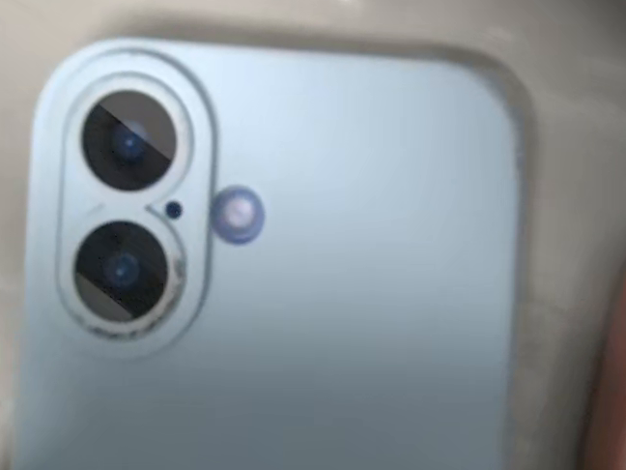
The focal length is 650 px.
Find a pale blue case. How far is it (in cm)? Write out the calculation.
Position in the image: (260, 456)
Opposite edges: (16, 422), (503, 454)
Span in the image = √((503 − 16)² + (454 − 422)²) = 488 px
True span ≈ 7.4 cm
Depth = focal length × true span / span in the image = 650 × 7.4 / 488 = 9.9 cm
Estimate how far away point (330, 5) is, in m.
0.101
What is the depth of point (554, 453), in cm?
10.8
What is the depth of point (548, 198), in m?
0.107
